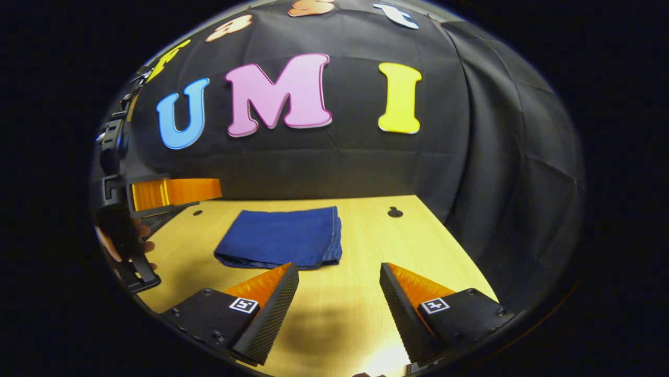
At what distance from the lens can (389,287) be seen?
102 mm

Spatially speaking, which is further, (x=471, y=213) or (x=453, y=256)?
(x=471, y=213)

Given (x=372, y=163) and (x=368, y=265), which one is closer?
(x=368, y=265)

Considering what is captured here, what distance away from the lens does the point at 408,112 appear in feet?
1.535

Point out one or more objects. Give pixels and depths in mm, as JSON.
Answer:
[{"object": "jeans", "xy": [279, 242], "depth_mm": 400}]

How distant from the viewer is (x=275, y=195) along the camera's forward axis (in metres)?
0.668

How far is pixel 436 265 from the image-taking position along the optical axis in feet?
1.040

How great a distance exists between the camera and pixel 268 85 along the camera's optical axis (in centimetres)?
41.7

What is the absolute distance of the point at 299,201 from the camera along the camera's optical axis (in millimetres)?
674

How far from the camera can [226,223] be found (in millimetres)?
532

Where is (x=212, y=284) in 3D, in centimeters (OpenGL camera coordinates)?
(-30.5, -25.8, -26.7)

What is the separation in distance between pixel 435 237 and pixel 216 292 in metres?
0.514

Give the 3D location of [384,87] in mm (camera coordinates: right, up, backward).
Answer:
(159, 388, -425)

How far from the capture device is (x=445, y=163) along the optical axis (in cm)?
56.5

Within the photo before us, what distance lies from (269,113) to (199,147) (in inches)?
14.88

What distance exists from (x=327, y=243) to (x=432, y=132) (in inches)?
21.62

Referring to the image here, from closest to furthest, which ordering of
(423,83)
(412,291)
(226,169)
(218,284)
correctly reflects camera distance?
1. (412,291)
2. (218,284)
3. (423,83)
4. (226,169)

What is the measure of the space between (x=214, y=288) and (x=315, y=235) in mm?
317
